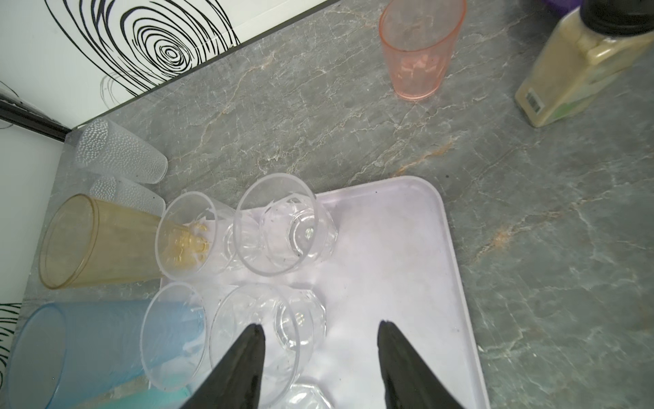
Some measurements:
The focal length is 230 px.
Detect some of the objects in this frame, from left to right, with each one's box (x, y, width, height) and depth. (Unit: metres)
- clear glass: [6, 300, 143, 109], 0.174 m
- clear glass: [39, 194, 122, 95], 0.211 m
- clear glass: [75, 118, 93, 65], 0.325 m
- clear glass: [89, 176, 76, 41], 0.326 m
- white tray: [205, 177, 284, 232], 0.238 m

